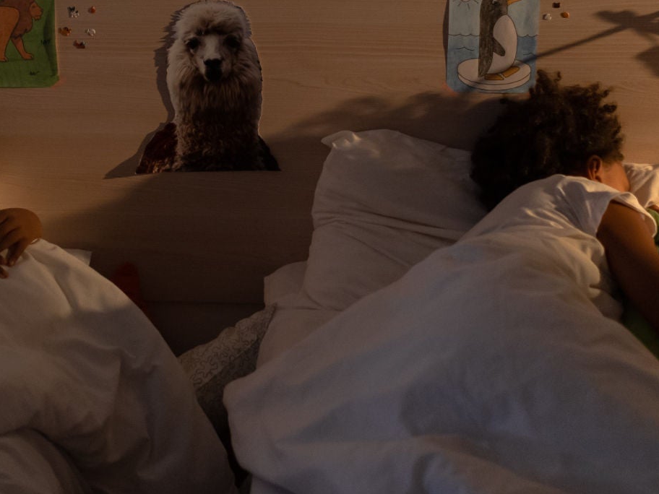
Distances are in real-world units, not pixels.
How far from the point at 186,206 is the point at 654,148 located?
3.16 ft

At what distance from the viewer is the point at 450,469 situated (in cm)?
96

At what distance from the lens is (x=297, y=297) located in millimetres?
1676

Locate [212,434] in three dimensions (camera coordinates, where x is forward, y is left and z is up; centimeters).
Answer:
(143, 20, -32)

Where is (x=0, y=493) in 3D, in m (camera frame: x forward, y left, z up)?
(1.05, 0.42, -0.32)

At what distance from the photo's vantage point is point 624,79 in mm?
1731

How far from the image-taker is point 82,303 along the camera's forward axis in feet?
4.66

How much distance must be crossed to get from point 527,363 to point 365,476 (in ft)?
0.78

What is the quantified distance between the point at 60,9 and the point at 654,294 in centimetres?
119

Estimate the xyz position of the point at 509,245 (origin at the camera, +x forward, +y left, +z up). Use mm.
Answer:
(1267, -257, 3)

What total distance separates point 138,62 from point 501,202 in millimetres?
759

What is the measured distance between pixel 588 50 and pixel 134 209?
97cm

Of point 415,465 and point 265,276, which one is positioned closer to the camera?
point 415,465

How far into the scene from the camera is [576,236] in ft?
4.57

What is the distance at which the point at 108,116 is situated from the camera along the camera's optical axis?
1.71 metres

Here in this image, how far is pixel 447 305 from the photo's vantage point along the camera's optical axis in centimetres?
117

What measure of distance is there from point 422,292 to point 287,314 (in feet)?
1.47

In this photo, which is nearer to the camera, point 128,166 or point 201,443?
point 201,443

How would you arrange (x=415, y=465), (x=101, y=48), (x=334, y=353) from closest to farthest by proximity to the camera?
(x=415, y=465) → (x=334, y=353) → (x=101, y=48)

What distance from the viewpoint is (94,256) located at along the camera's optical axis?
72.0 inches

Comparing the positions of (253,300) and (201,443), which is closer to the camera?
(201,443)

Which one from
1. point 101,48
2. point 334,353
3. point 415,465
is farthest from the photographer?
point 101,48

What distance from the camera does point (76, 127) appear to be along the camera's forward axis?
1709 millimetres
